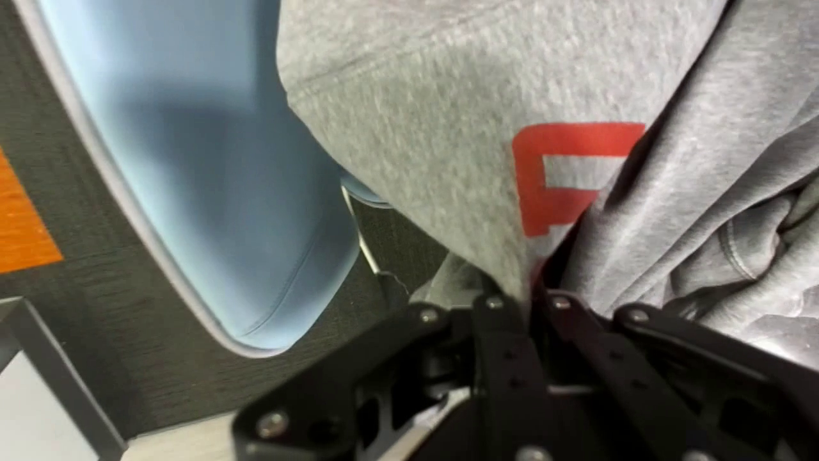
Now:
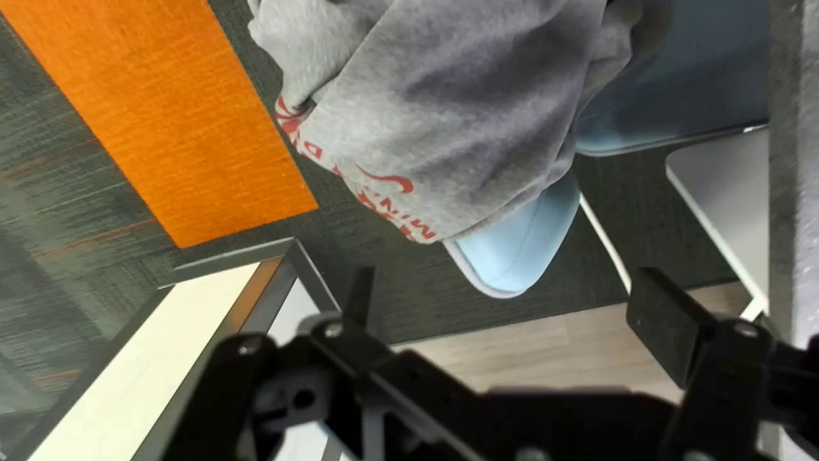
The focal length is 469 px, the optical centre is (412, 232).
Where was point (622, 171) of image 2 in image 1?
[414, 234]
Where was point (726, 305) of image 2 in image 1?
hidden
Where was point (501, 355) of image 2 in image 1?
hidden
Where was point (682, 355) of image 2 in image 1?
on the gripper
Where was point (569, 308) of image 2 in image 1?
hidden
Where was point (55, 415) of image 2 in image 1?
out of view
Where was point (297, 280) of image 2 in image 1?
[19, 353]
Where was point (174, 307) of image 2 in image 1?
out of view
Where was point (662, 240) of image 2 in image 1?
hidden
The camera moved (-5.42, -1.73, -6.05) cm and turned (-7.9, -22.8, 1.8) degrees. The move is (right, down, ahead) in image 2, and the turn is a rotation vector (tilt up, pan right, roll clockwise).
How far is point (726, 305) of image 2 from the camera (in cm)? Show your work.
Same point in image 1: hidden, so can't triangulate
Estimated depth: about 145.6 cm
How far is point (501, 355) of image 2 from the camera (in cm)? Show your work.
Same point in image 1: hidden, so can't triangulate
Estimated depth: about 170.1 cm
